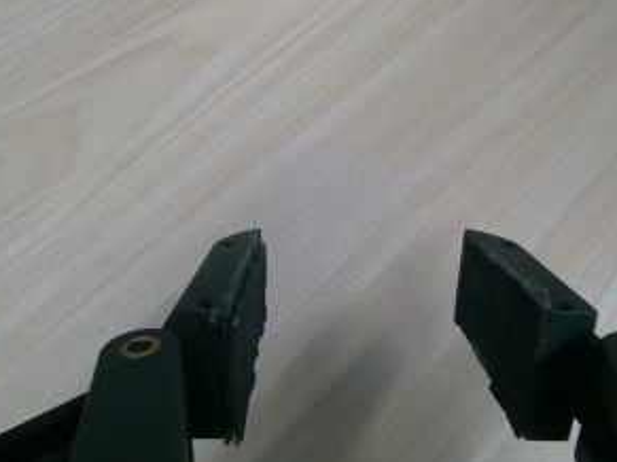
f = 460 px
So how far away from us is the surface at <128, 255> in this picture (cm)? 14.3 cm.
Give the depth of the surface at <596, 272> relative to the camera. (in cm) 13.8 cm.
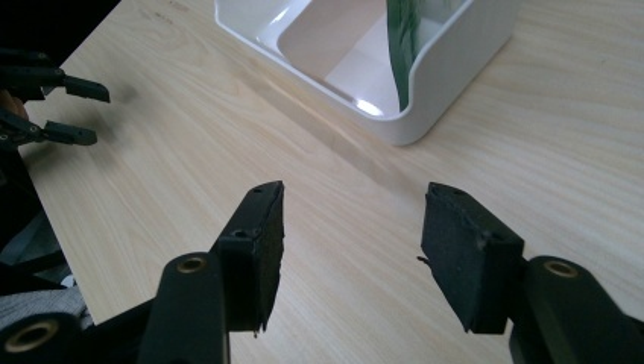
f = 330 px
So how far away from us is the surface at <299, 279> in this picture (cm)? 22.9 cm.
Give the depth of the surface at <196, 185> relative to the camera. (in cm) 29.9 cm.
